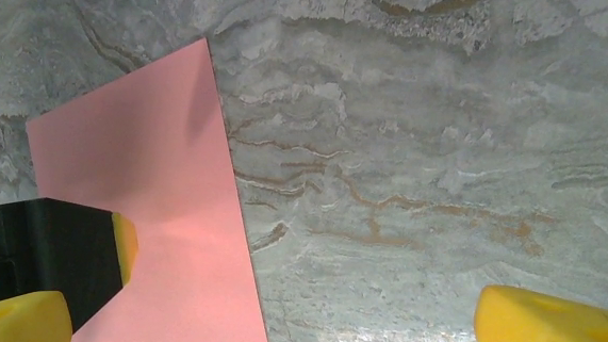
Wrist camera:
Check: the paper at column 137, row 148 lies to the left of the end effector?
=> Yes
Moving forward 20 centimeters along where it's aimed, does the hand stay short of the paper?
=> No
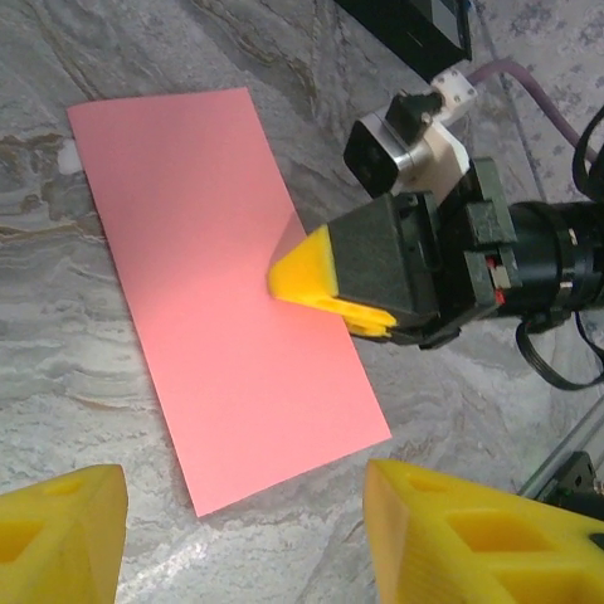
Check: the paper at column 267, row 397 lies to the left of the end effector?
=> No
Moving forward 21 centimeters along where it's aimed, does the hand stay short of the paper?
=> No
